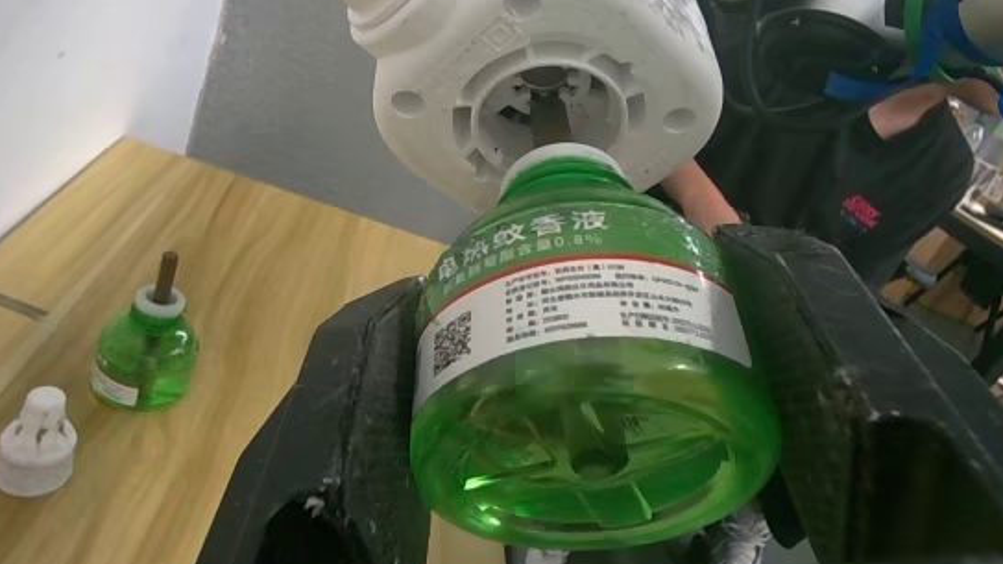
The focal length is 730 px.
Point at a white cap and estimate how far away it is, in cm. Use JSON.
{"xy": [37, 444], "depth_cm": 25.7}
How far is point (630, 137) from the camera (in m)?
0.131
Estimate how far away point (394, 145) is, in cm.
12.8
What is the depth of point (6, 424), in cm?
28.0
